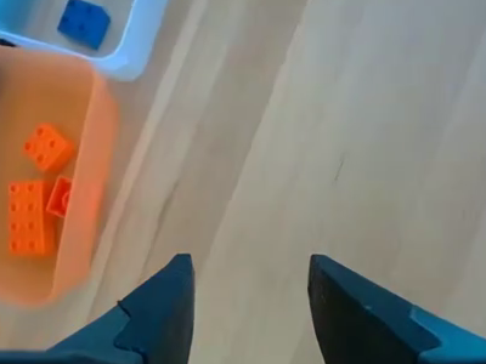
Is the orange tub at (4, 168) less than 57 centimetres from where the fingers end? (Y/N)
Y
